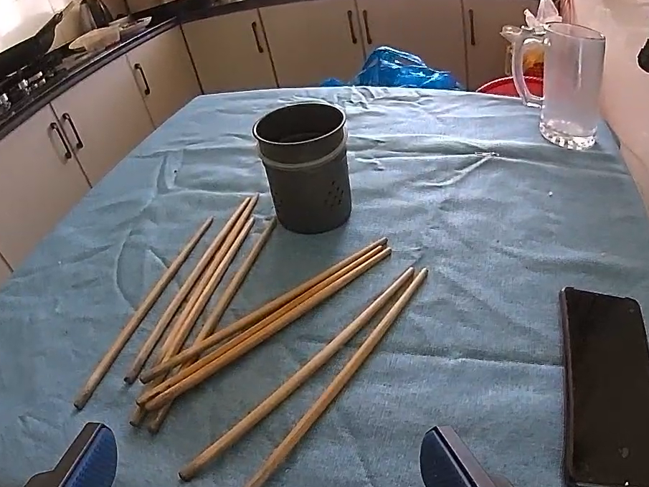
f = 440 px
- What gripper opening do I need for the dark round utensil holder at 307,167, in meters? Answer in JSON.
- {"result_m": 0.072}
- Distance, the black phone at 609,386 to the dark round utensil holder at 307,167, in meters? Answer in JSON.
- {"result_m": 0.288}
